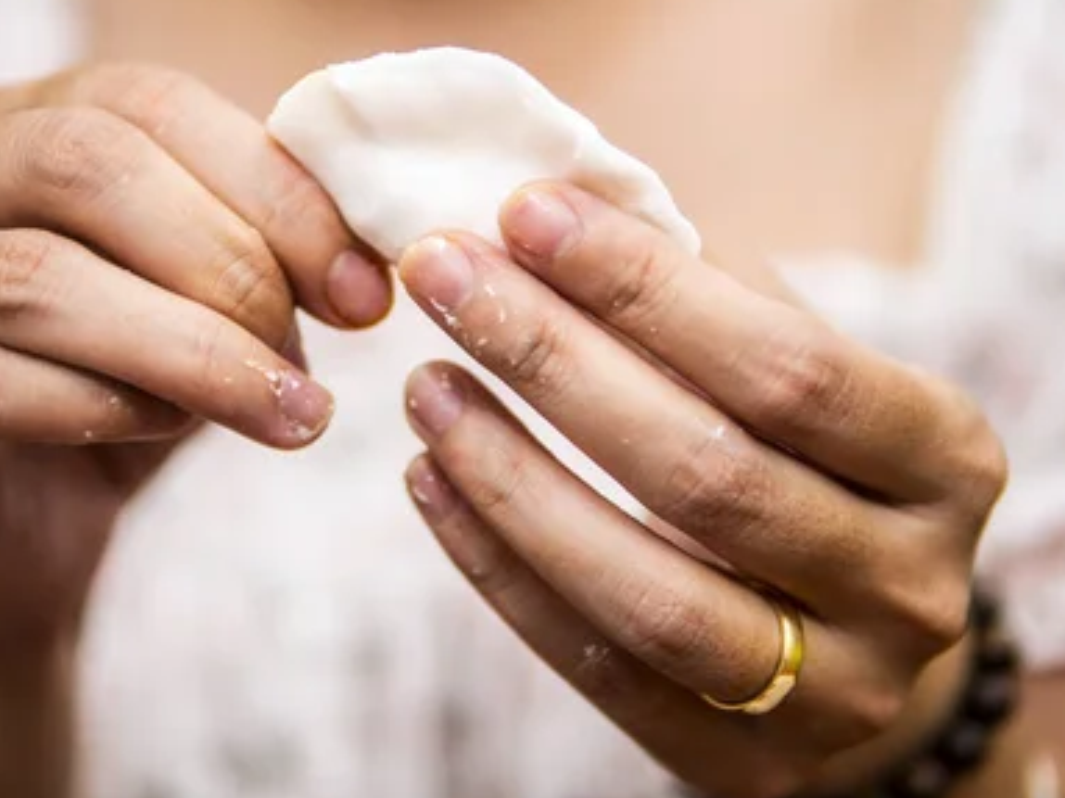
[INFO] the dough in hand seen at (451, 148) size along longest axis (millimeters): 73
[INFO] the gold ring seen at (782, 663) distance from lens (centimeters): 45.8
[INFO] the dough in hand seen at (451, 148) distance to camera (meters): 0.449
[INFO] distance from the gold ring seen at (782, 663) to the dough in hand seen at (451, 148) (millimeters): 112
